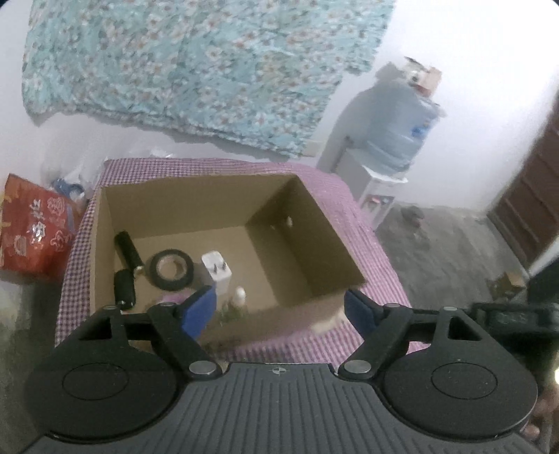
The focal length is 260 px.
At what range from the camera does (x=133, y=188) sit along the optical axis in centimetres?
31.1

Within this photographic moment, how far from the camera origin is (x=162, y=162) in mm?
519

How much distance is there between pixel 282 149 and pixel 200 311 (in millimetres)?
1052

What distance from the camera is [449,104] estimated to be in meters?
1.105

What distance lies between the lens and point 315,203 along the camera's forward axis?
380mm

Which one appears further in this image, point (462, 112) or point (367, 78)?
point (462, 112)

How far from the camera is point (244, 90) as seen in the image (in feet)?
2.813

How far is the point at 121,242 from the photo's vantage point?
336 millimetres

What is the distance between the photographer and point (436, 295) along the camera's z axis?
117.2 cm

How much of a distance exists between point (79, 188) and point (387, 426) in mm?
1122

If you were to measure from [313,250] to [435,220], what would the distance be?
1.723 meters

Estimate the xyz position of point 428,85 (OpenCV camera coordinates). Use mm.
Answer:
(634, -631, 884)

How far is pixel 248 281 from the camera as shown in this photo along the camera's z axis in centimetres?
38.4

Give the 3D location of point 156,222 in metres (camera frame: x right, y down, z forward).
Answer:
(-0.191, -0.013, 0.368)

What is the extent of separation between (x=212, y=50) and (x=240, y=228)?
672 mm

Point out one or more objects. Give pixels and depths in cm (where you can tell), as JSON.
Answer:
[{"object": "red bag", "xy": [31, 229]}, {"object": "brown door", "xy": [530, 210]}, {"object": "white charger plug", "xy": [216, 269], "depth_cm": 32.4}, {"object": "purple checked cloth", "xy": [371, 244], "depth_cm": 52.1}, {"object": "floral cloth", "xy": [195, 70], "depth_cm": 74.4}, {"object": "water dispenser", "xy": [394, 139]}]

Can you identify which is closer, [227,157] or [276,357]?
[276,357]

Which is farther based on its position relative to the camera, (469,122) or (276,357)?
(469,122)
